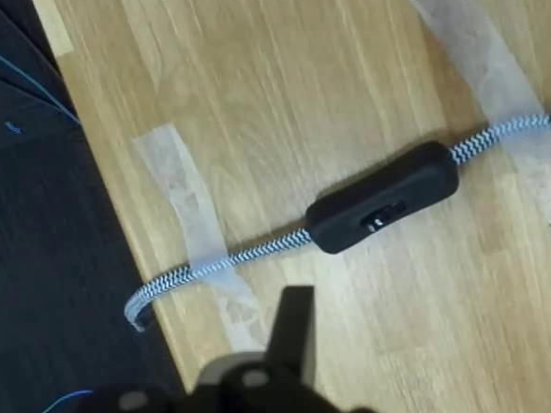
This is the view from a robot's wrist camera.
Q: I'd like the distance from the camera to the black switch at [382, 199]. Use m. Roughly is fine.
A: The camera is 0.24 meters from the black switch at [382, 199].
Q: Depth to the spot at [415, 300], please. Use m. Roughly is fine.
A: 0.27 meters, roughly.
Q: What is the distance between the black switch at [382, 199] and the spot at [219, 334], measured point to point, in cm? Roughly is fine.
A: Approximately 11 centimeters.
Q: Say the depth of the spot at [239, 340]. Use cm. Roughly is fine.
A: That's 30 centimeters.
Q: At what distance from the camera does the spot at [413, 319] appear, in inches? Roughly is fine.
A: Maybe 11 inches.
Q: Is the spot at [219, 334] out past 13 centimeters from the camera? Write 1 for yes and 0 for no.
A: 1
